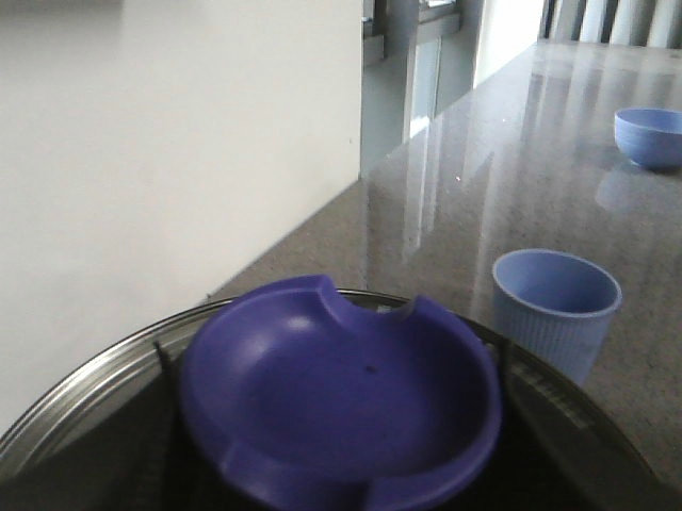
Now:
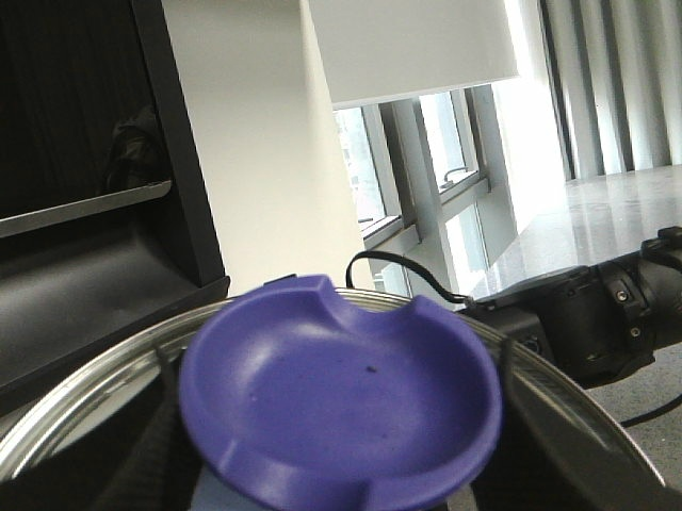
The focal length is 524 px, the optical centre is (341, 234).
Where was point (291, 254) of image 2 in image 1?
out of view
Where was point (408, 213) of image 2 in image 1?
[380, 19]
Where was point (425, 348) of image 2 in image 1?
moved
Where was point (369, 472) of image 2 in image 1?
moved
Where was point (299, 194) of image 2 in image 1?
out of view
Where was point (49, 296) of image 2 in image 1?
out of view
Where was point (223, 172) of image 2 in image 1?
out of view
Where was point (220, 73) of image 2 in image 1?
out of view
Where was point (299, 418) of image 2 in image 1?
moved
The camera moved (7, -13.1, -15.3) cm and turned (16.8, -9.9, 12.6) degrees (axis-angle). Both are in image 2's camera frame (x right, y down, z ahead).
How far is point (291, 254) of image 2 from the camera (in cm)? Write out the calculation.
Same point in image 1: out of view, so can't triangulate
Estimated depth ≈ 71.6 cm
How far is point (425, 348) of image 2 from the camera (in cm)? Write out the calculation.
Same point in image 1: it moved, so can't triangulate
Estimated depth ≈ 11.2 cm
